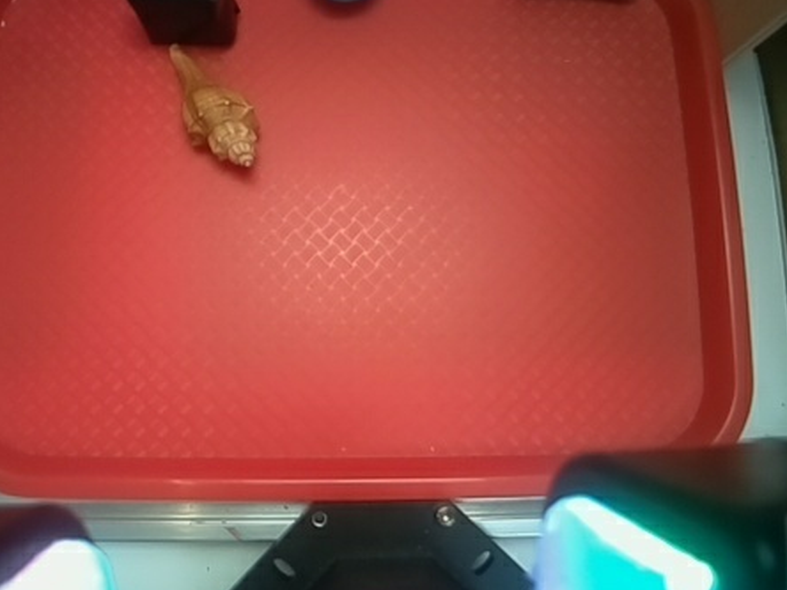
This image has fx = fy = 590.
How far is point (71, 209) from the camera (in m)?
0.303
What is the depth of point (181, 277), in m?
0.303
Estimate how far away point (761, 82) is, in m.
0.331
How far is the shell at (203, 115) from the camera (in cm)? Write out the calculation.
Physical size ≈ 3.1 cm
Opposite edges: (187, 136), (225, 89)
Size in the image = √((225 − 187)² + (136 − 89)²) = 60 px
Distance = focal length × physical size ÷ size in the image = 590 × 3.1 ÷ 60 = 30.5 cm
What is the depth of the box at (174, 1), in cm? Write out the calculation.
Physical size ≈ 5.6 cm
Opposite edges: (127, 0), (237, 4)
Size in the image = √((237 − 127)² + (4 − 0)²) = 110 px
Distance = focal length × physical size ÷ size in the image = 590 × 5.6 ÷ 110 = 30.0 cm
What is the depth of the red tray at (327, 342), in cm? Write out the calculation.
Physical size ≈ 26.2 cm
Opposite edges: (339, 7), (339, 498)
Size in the image = 498 − 7 = 491 px
Distance = focal length × physical size ÷ size in the image = 590 × 26.2 ÷ 491 = 31.5 cm
